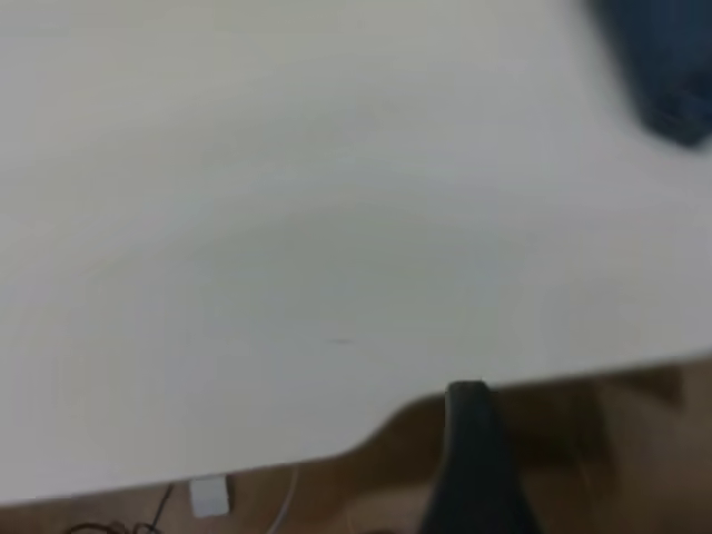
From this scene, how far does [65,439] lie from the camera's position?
0.356 metres

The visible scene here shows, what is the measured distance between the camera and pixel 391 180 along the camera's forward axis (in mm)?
417

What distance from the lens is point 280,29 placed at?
454 mm

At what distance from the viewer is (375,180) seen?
1.367 ft

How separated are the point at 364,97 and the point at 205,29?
0.116 meters

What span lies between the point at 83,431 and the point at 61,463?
1.8cm

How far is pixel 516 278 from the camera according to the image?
1.288 feet

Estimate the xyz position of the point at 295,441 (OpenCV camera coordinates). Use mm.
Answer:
(-36, 87, 356)

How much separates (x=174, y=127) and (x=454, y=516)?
388 millimetres

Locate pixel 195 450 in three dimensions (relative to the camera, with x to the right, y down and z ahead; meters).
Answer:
(-0.087, 0.091, 0.354)

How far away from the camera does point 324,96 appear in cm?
43.8

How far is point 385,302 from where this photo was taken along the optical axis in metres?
0.387

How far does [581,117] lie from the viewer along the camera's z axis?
43.0cm

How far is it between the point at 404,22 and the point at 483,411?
39.2 centimetres

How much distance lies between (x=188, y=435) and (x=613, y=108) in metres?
0.321

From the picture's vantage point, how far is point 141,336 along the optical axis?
1.247 ft

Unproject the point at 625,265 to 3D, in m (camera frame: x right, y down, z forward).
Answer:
(0.152, -0.005, 0.398)

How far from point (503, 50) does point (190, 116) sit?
206 millimetres
